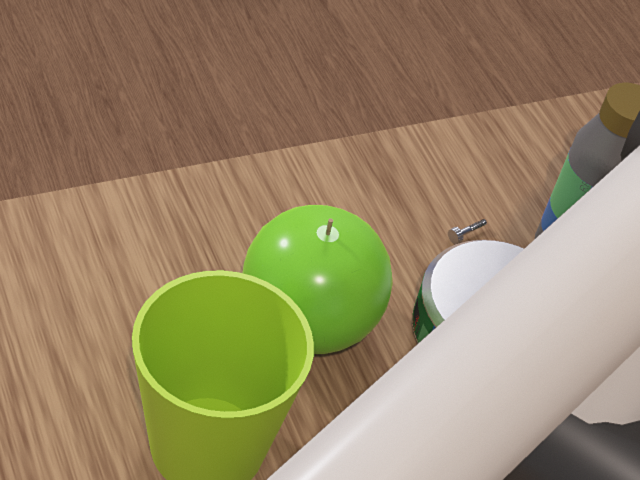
Determine the distance from the surface at (367, 31) to the bolt near (459, 234). Tell me briefly. That's roughly 155.1cm.
Which is further off, the bolt near (459, 234) or the surface at (524, 414)? Tell me briefly. Looks like the bolt near (459, 234).
What depth does the camera see the cup near (218, 367) at? Tell me briefly. 64.4cm.
So how far away from us is the surface at (262, 170) in this picture? Tell me briefly. It's roughly 77.7cm from the lens.
